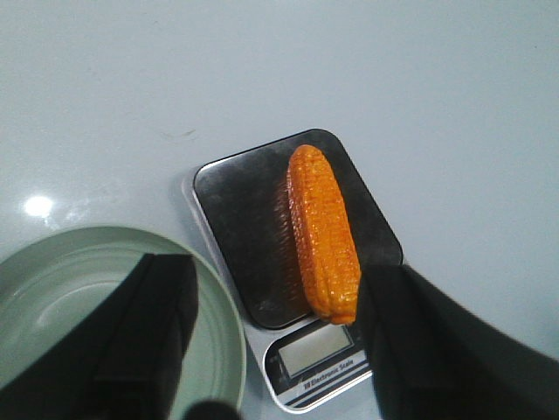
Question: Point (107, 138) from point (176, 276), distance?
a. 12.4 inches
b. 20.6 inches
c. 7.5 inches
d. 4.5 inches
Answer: a.

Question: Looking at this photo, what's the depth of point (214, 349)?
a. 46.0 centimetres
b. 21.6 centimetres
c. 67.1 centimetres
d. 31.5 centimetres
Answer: d.

